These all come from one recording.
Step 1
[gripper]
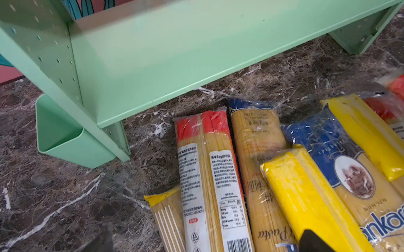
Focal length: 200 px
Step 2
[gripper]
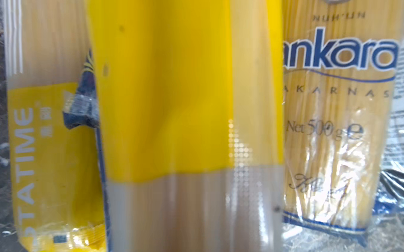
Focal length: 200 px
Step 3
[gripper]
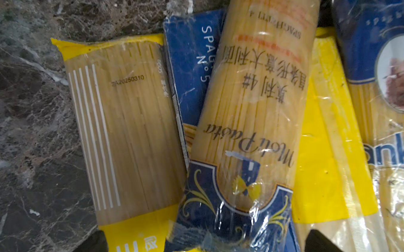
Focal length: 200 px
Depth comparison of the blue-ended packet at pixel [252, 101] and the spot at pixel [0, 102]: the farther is the spot at pixel [0, 102].
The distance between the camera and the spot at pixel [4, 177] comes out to 18.1 centimetres.
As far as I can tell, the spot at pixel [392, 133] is 15.7 centimetres from the camera.
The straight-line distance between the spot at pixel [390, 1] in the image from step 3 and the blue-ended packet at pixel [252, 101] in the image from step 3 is 13.4 centimetres.
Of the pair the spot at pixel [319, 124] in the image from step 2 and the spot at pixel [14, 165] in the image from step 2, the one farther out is the spot at pixel [14, 165] in the image from step 2.
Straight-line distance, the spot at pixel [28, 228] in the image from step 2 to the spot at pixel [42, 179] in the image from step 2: 3.5 centimetres.
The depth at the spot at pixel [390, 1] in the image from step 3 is 15.5 centimetres.
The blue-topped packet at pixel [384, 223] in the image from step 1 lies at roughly 23.5 centimetres from the camera.
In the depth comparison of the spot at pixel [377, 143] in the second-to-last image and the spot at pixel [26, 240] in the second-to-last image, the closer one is the spot at pixel [377, 143] in the second-to-last image.
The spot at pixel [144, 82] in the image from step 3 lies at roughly 17.0 centimetres from the camera.
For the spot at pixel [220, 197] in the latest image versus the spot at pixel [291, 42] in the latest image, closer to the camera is the spot at pixel [220, 197] in the latest image.
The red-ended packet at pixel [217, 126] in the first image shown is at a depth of 30.4 centimetres.
